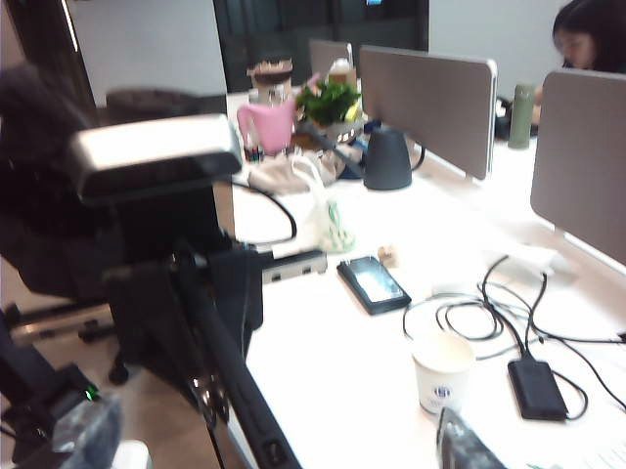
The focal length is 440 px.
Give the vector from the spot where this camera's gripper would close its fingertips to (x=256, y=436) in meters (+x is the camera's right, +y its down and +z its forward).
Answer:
(-0.012, 0.030, 0.051)

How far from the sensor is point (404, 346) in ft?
2.26

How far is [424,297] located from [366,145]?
83.2 centimetres

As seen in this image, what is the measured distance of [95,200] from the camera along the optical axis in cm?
19.4

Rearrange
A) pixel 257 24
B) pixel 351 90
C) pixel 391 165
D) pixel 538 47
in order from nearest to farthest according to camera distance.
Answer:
pixel 391 165 → pixel 351 90 → pixel 538 47 → pixel 257 24

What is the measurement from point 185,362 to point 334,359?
0.50m

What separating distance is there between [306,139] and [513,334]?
1.16 meters

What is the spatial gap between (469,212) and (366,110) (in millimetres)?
1268

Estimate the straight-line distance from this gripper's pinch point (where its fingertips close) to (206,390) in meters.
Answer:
0.11

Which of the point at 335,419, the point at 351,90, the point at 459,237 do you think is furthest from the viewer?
the point at 351,90

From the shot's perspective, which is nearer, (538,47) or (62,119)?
(62,119)

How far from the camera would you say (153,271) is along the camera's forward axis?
23.2 cm

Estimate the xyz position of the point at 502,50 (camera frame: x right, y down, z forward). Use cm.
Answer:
(141.9, -141.4, 346.1)

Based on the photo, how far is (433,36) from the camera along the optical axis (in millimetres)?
3672

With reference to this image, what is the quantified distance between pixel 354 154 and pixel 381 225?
385 millimetres

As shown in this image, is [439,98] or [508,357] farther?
[439,98]

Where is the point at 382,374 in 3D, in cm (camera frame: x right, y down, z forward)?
(9.2, 20.4, 63.9)

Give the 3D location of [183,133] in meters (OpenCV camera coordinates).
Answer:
(-0.061, -0.045, 0.201)

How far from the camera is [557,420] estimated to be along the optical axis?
21.40 inches

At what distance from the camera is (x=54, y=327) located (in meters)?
0.23

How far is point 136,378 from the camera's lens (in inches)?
68.29

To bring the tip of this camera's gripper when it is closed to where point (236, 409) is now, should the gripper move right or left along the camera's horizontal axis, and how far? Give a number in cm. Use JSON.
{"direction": "left", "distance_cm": 2.1}

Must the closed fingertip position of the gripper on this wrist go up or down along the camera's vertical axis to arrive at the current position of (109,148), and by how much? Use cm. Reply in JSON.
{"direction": "up", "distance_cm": 7.3}

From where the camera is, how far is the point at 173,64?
361.7 centimetres

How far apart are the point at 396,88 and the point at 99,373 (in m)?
1.64

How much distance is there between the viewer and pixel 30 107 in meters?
1.32

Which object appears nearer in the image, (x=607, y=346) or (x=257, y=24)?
(x=607, y=346)
